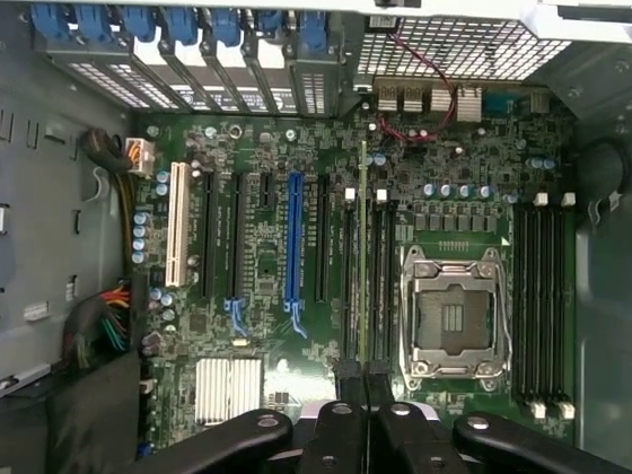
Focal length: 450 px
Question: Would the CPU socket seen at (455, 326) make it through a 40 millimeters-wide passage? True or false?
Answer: false

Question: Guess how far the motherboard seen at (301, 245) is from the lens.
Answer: around 32.1 centimeters

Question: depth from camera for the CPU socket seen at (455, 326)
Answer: around 31.9 centimeters

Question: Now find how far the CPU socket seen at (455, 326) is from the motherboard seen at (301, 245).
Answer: around 12.5 centimeters

